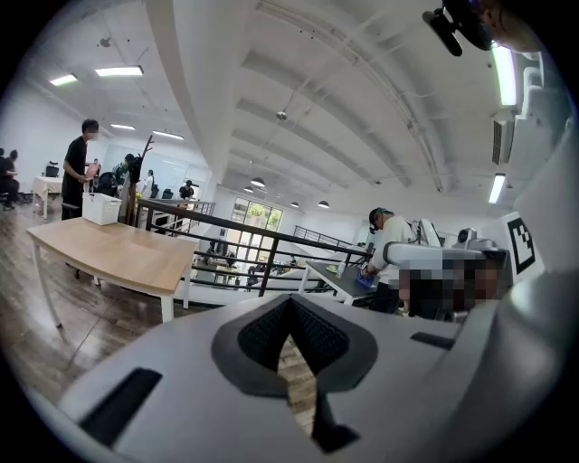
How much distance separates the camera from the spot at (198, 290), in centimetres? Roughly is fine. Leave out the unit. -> 140
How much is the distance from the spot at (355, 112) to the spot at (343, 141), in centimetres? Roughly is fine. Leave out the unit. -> 114
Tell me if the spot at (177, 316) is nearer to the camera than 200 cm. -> Yes.
